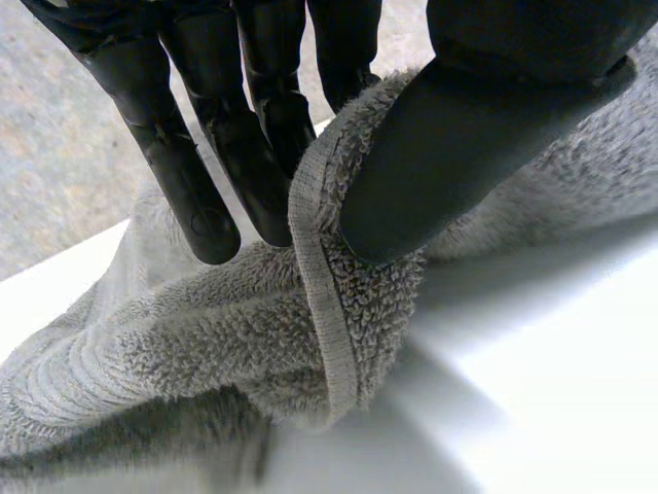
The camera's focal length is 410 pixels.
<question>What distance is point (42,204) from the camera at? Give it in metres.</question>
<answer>Looks like 0.541 metres.</answer>
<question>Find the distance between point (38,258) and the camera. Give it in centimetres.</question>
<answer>About 55.4 centimetres from the camera.</answer>
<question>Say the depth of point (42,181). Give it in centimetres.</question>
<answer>I'd say 53.5 centimetres.</answer>
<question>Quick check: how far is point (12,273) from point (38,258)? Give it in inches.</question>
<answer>Just about 1.4 inches.</answer>
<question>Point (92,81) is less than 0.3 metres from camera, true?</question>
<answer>Nope.</answer>
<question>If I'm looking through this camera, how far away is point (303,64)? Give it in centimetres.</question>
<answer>65.0 centimetres.</answer>
